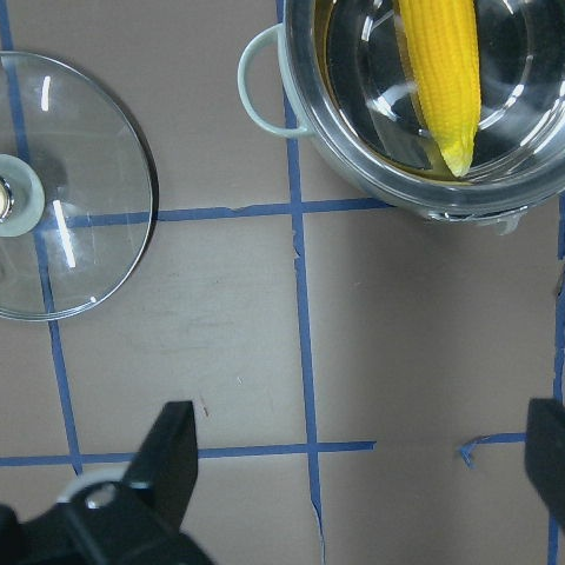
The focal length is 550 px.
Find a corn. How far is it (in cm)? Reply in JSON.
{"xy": [440, 26], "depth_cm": 37.7}
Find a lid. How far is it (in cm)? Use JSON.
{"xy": [45, 170], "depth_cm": 49.5}
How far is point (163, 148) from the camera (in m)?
0.491
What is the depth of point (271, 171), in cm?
49.4
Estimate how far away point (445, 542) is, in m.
0.570
